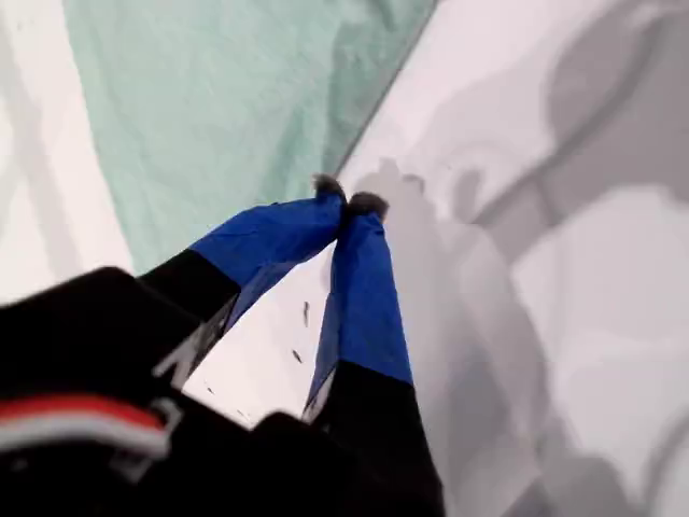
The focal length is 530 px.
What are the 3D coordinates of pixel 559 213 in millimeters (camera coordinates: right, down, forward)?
(66, -13, 160)

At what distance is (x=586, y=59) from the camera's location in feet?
0.478

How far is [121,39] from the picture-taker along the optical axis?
27.9 cm

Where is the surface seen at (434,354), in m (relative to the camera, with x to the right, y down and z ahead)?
(0.035, 0.036, 0.199)

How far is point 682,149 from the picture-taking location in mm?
136

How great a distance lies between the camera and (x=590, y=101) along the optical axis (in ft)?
0.484

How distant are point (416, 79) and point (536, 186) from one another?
5.5cm

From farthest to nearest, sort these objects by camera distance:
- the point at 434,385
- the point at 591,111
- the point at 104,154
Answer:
1. the point at 104,154
2. the point at 434,385
3. the point at 591,111

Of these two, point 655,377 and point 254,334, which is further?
point 254,334

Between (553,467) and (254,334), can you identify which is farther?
(254,334)

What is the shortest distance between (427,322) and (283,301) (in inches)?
3.00

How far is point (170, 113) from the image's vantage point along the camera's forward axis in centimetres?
26.7

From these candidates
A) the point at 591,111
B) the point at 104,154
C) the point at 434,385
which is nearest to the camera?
the point at 591,111

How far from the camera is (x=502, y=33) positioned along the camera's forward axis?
15.9 cm

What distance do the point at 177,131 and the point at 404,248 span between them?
0.140m

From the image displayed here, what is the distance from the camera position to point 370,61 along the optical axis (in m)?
0.185

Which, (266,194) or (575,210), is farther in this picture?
(266,194)

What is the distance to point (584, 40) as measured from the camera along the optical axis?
0.145m

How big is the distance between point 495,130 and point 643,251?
5.5 centimetres

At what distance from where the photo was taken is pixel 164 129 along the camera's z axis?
10.75 inches

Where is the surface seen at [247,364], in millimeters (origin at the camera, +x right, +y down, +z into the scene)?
(-49, 55, 274)

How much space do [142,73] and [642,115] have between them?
233mm

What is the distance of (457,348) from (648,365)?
61 millimetres
